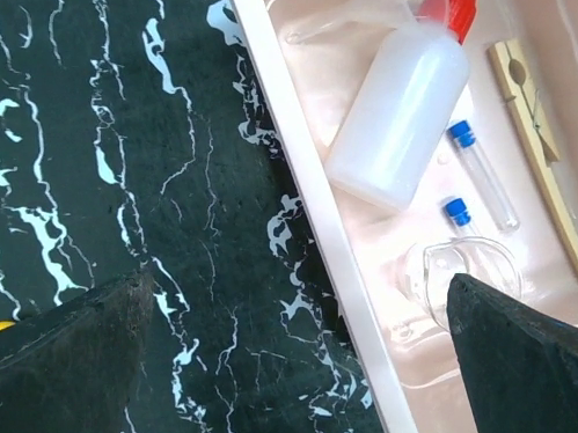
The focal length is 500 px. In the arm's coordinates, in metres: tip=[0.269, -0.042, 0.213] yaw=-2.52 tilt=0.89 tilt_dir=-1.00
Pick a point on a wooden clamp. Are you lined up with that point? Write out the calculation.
Wooden clamp: pixel (542, 158)
Where the gripper would land if lowered straight down: (282, 249)
Gap right in the picture ≈ 0.179 m
Gap up in the picture ≈ 0.063 m
Picture right, in the arm's axes = (cos(yaw), sin(yaw)) = (cos(-2.52), sin(-2.52)) = (-0.813, -0.582)
Picture up, in the arm's axes = (-sin(yaw), cos(yaw)) = (0.582, -0.813)
Move = gap right × picture right + gap up × picture up = 0.179 × (-0.813, -0.582) + 0.063 × (0.582, -0.813) = (-0.109, -0.155) m
New position = tip + move = (0.269, -0.042) + (-0.109, -0.155) = (0.160, -0.197) m
Length of the move = √((-0.109)² + (-0.155)²) = 0.189 m
Lined up (within 0.02 m)? 0.189 ≥ 0.02, so no
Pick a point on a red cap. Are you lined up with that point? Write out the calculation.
Red cap: pixel (461, 6)
Where the gripper would land if lowered straight down: (282, 249)
Gap right in the picture ≈ 0.108 m
Gap up in the picture ≈ 0.150 m
Picture right, in the arm's axes = (cos(yaw), sin(yaw)) = (cos(-2.52), sin(-2.52)) = (-0.813, -0.582)
Picture up, in the arm's axes = (-sin(yaw), cos(yaw)) = (0.582, -0.813)
Move = gap right × picture right + gap up × picture up = 0.108 × (-0.813, -0.582) + 0.150 × (0.582, -0.813) = (-0.001, -0.185) m
New position = tip + move = (0.269, -0.042) + (-0.001, -0.185) = (0.268, -0.227) m
Length of the move = √((-0.001)² + (-0.185)²) = 0.185 m
Lined up (within 0.02 m)? 0.185 ≥ 0.02, so no
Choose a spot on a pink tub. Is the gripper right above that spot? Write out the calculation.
Pink tub: pixel (287, 147)
Where the gripper would land if lowered straight down: (282, 249)
Gap right in the picture ≈ -0.001 m
Gap up in the picture ≈ 0.046 m
Picture right, in the arm's axes = (cos(yaw), sin(yaw)) = (cos(-2.52), sin(-2.52)) = (-0.813, -0.582)
Picture up, in the arm's axes = (-sin(yaw), cos(yaw)) = (0.582, -0.813)
Move = gap right × picture right + gap up × picture up = -0.001 × (-0.813, -0.582) + 0.046 × (0.582, -0.813) = (0.028, -0.037) m
New position = tip + move = (0.269, -0.042) + (0.028, -0.037) = (0.297, -0.079) m
Length of the move = √(0.028² + (-0.037)²) = 0.046 m
Lined up (within 0.02 m)? 0.046 ≥ 0.02, so no
